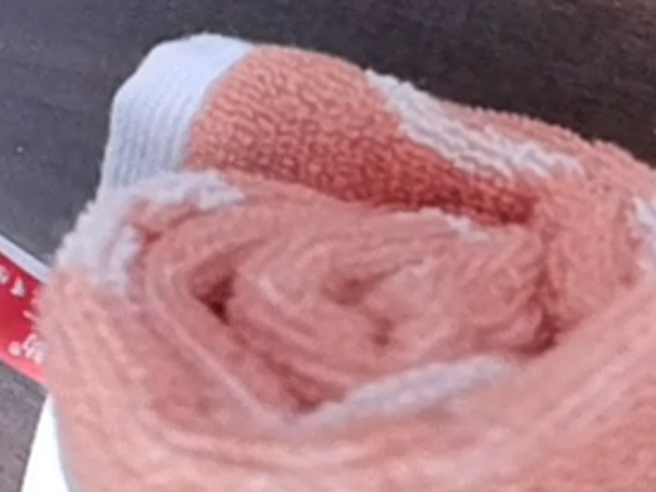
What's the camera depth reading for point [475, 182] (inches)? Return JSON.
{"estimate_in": 3.2}
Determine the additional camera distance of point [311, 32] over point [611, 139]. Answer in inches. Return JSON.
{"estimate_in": 0.8}
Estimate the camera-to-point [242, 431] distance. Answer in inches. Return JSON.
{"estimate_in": 2.0}
